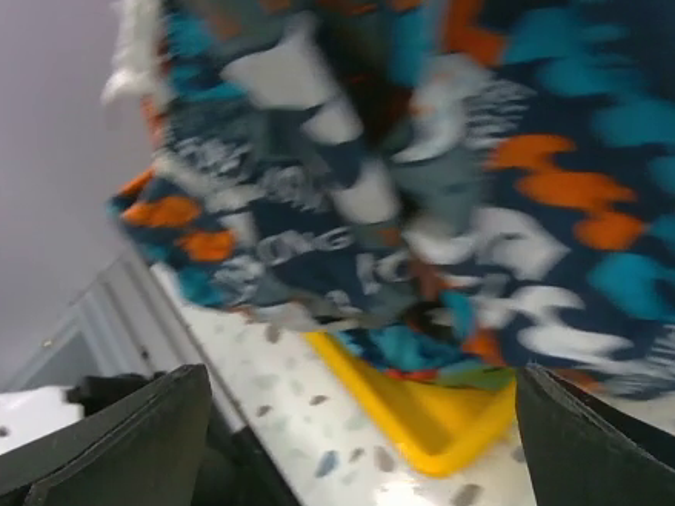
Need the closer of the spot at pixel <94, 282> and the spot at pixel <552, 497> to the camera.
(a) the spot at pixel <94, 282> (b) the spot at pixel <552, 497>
(b) the spot at pixel <552, 497>
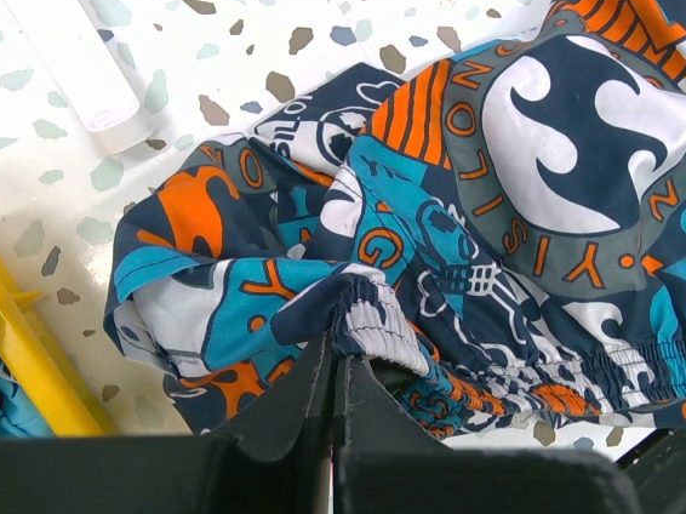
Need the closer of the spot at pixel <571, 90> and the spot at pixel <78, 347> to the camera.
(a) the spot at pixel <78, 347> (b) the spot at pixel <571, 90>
(b) the spot at pixel <571, 90>
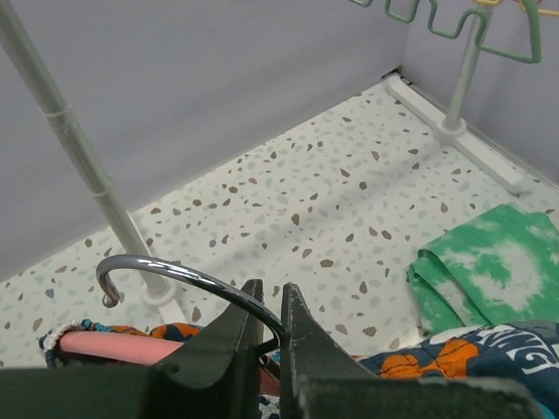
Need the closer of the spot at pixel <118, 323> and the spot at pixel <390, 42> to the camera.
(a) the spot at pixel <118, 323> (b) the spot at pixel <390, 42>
(a) the spot at pixel <118, 323>
